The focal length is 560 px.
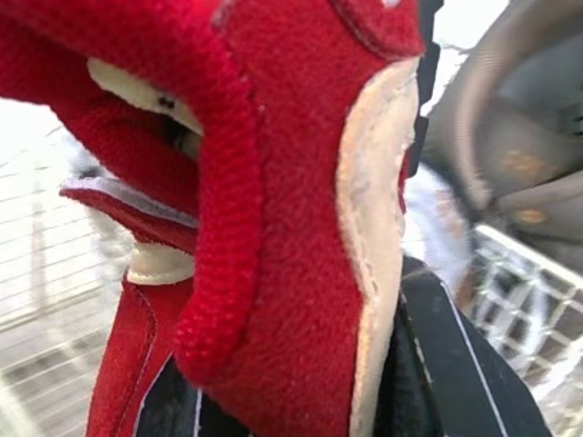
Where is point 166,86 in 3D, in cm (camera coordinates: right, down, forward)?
(-1.2, -1.2, 5.1)

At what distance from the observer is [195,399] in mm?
61

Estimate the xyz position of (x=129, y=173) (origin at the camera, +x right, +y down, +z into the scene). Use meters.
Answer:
(-0.019, -0.005, 0.064)

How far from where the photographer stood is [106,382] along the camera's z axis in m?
0.10

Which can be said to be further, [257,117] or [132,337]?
[132,337]

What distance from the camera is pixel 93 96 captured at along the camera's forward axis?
0.191ft

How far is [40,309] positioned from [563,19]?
0.889 ft

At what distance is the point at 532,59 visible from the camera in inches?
6.98

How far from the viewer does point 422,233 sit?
0.549ft

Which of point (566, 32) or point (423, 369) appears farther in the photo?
point (566, 32)

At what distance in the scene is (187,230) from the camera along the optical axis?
7.4 centimetres

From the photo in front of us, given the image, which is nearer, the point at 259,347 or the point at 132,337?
the point at 259,347

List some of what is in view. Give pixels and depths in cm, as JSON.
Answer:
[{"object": "red shoe", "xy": [230, 153], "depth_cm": 5.2}]

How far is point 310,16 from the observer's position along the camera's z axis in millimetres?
54

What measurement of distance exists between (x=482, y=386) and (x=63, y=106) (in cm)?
5.5

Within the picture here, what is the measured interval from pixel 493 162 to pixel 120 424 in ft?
0.50

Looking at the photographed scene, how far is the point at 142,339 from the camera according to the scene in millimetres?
96

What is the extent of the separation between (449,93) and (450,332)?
143 mm
